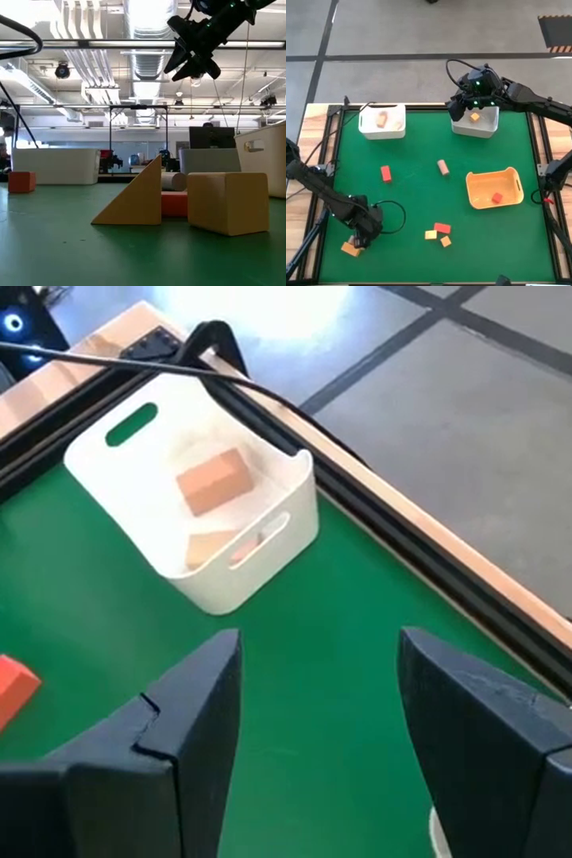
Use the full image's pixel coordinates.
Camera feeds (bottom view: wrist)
gripper aperture needed for the tan block seen at x=212, y=480? Reply in plain English.
Answer:
About 0.040m across.
what depth is the tan block seen at x=212, y=480 at
Reply in plain English.
Answer:
That's 0.445m.
Please, the length of the tan block seen at x=212, y=480? Reply in plain English.
Answer:
Looks like 0.058m.
